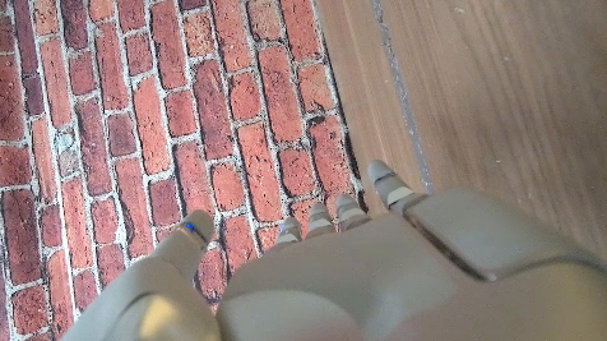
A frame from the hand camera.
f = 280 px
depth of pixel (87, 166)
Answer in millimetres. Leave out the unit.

564

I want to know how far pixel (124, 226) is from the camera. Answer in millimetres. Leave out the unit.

553

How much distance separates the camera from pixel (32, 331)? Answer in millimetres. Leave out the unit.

542

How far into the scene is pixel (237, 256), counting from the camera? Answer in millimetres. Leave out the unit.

543

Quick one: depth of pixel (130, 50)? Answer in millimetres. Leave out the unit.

575

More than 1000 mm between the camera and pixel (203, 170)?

No

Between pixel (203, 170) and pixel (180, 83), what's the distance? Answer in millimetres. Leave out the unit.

175

